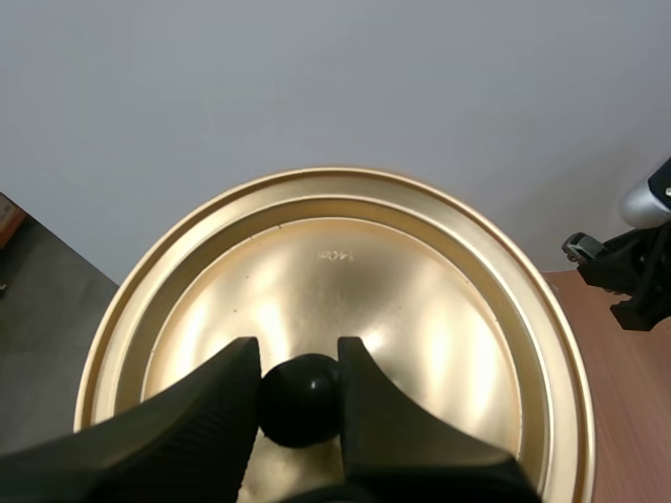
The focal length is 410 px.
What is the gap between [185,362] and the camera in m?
0.145

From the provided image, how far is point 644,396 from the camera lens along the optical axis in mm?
439

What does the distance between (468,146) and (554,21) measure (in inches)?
4.86

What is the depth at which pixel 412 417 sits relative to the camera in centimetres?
7.1

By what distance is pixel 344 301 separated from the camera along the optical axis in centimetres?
14.6

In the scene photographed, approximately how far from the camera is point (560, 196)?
0.451 m

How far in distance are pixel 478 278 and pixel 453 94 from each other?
0.270 metres

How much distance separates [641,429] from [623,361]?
7.5 centimetres

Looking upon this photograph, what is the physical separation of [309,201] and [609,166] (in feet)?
1.305

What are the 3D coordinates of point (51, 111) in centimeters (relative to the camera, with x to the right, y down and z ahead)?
(-27.4, -13.1, 38.0)

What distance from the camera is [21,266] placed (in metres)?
2.187

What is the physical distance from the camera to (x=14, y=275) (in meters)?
2.154

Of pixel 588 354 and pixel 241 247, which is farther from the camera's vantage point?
pixel 588 354

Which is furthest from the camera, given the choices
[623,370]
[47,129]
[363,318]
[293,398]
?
[623,370]

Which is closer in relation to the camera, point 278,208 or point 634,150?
point 278,208

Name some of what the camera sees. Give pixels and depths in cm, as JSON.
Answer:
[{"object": "knob", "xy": [301, 401], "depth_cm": 11.3}]

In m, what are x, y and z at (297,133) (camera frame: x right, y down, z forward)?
(-0.044, -0.113, 0.394)

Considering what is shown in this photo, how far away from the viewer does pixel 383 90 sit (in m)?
0.357
